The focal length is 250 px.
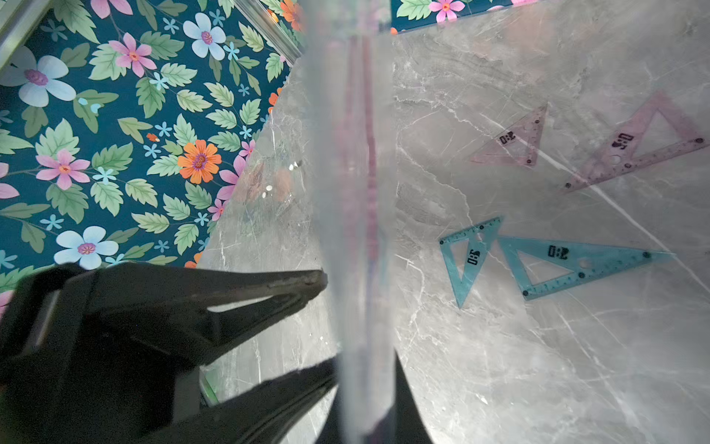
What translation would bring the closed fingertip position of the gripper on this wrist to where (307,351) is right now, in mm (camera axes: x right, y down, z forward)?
(-85, 133, 266)

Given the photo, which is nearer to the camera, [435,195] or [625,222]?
[625,222]

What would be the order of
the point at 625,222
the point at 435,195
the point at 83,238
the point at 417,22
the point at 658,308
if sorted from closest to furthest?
the point at 658,308, the point at 625,222, the point at 435,195, the point at 417,22, the point at 83,238

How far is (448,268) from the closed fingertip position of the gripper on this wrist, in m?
0.22

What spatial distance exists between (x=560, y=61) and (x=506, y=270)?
254 mm

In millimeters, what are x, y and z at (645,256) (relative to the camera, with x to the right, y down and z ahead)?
(239, 32, 212)

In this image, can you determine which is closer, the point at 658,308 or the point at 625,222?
the point at 658,308

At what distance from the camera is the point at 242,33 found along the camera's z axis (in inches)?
25.65

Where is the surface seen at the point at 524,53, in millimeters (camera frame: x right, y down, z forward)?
(215, -206, 338)

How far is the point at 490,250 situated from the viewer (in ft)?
0.91

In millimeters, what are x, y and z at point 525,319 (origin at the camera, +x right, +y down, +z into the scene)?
(154, 94, 241)

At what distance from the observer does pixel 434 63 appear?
42.1cm

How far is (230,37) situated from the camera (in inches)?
24.91

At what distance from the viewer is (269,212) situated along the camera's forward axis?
1.747ft

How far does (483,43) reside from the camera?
15.00 inches

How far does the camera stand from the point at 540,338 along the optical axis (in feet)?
0.76

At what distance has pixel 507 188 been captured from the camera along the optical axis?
29.0 cm

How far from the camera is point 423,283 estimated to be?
305mm

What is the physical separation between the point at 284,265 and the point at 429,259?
27.0 centimetres

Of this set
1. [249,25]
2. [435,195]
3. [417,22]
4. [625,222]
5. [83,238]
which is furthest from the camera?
[249,25]

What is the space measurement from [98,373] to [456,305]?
0.28 m

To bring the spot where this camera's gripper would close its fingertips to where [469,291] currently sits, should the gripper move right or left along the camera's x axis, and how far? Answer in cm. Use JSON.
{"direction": "right", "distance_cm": 11.4}

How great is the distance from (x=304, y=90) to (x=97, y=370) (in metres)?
0.64

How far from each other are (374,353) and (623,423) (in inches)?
9.29

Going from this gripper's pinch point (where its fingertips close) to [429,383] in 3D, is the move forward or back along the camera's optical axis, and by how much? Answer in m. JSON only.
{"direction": "forward", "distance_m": 0.171}

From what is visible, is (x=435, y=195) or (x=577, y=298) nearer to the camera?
(x=577, y=298)

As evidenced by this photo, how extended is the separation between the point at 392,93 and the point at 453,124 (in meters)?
0.15
